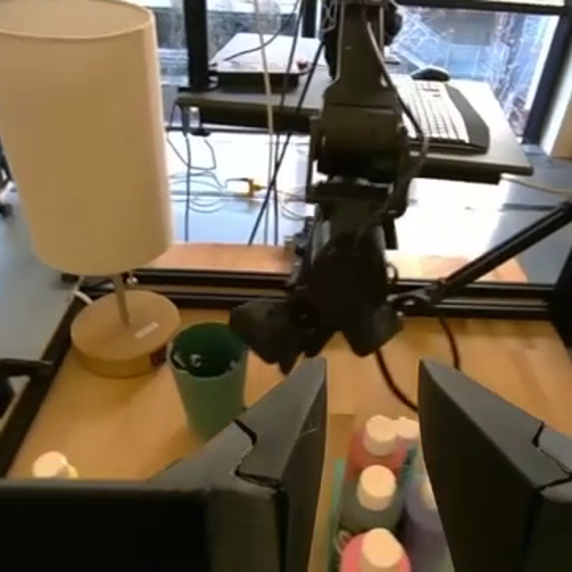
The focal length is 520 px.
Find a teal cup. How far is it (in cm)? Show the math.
Pixel: (207, 350)
Opposite edges: (179, 388), (246, 368)
Span in pixels = sqrt((246 - 179)^2 + (388 - 368)^2) = 70 px
Actual span: about 7.1 cm
Distance from the camera = focal length * actual span / span in pixels = 520 * 7.1 / 70 = 52.7 cm
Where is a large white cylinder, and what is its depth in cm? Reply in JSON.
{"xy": [65, 53], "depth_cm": 41.0}
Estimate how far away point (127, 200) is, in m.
0.521
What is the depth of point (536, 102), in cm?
346.4
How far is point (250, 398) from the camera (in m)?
0.652
